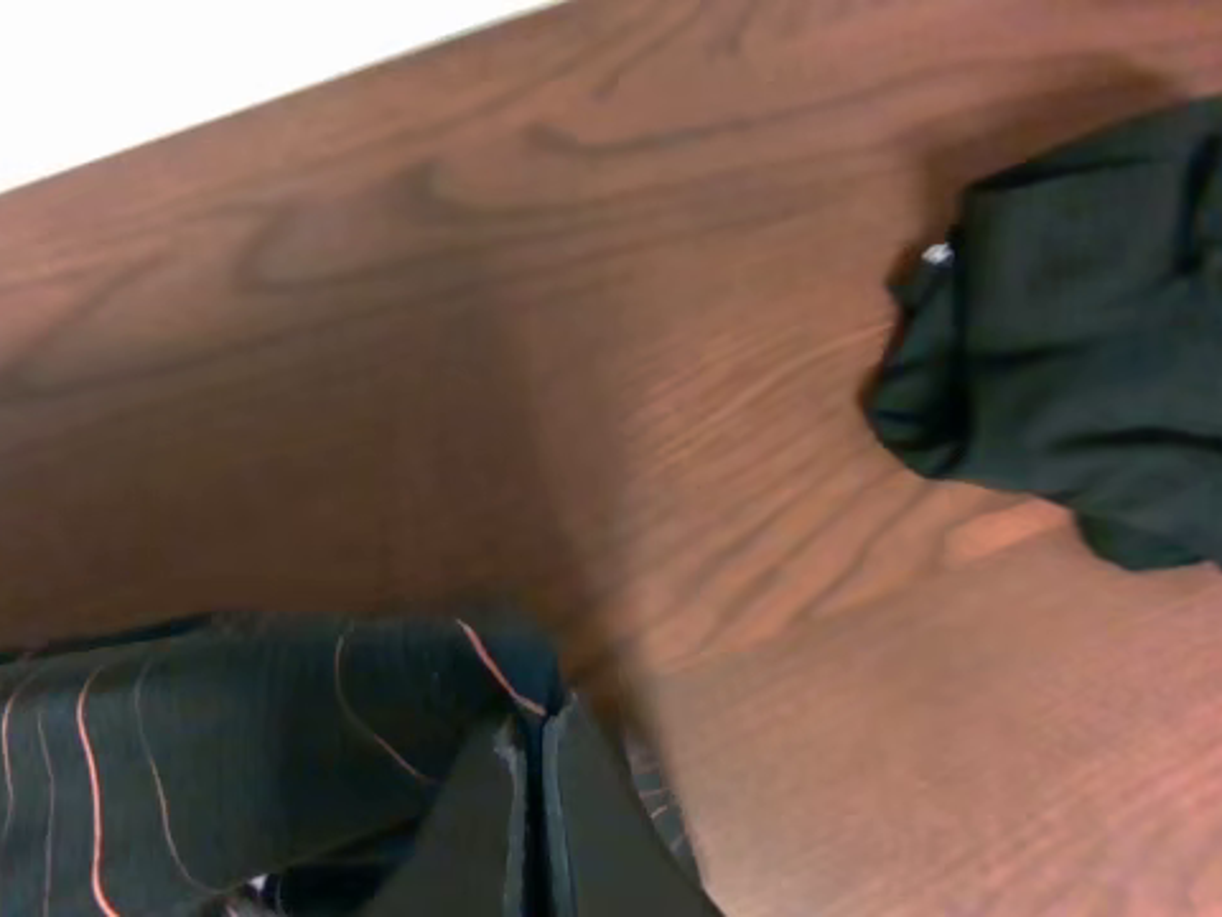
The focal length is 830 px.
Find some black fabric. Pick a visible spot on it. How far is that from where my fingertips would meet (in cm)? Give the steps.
Where the fingertips would meet: at (527, 757), depth: about 9.5 cm
Black fabric: at (1116, 373), depth: about 34.5 cm
Forward = object depth - fingertip depth = 34.5 - 9.5 = 25.0 cm
Right of the fingertips: about 24.8 cm
Down from the fingertips: about -6.9 cm
Straight-line distance = sqrt(forward^2 + right^2 + down^2) = sqrt(25.0^2 + 24.8^2 + (-6.9)^2) = 35.9 cm
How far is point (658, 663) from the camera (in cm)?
39.2
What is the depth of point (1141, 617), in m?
0.390
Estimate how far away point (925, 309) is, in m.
0.396
